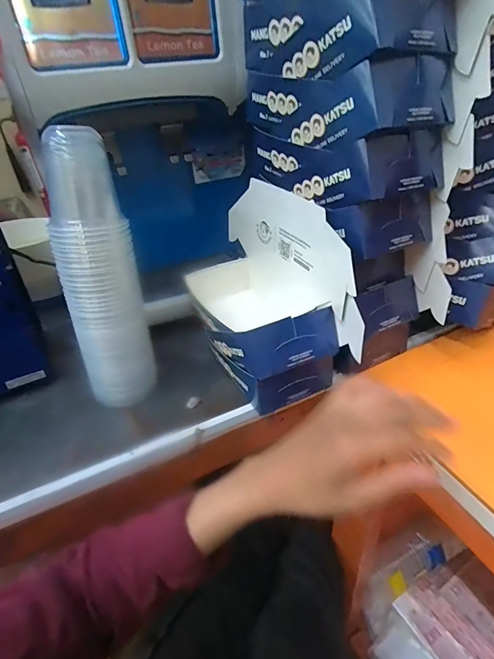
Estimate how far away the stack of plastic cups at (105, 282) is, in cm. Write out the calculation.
Edge pixels: (62, 125), (128, 406)
Physical size ≈ 36.9 cm
Size in the image = √((128 − 62)² + (406 − 125)²) = 289 px
Focal length ≈ 370 px
Distance from the camera = focal length × physical size ÷ size in the image = 370 × 36.9 ÷ 289 = 47.2 cm
